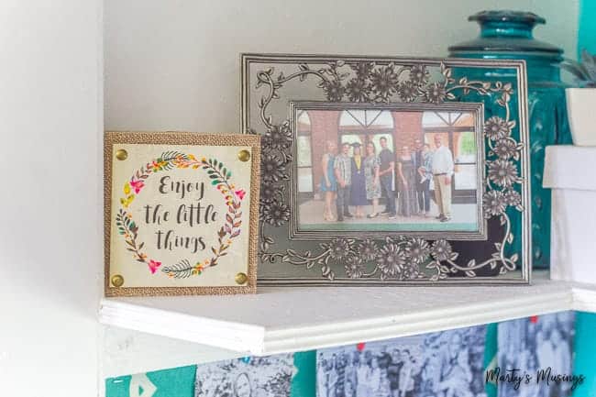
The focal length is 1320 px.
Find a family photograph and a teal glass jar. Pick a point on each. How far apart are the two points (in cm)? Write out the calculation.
Family photograph: pixel (387, 170), depth ≈ 104.4 cm
Teal glass jar: pixel (540, 101), depth ≈ 114.1 cm
Difference in the image plane ≈ 15.3 cm
Depth difference = 114.1 - 104.4 = 9.7 cm
Distance = √(difference in the image plane² + depth difference²) = √(15.3² + 9.7²) = 18.1 cm
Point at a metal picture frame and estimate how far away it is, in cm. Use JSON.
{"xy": [395, 95], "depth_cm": 108.0}
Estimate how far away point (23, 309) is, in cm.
95.5
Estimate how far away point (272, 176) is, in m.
1.038
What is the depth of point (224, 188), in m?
1.000
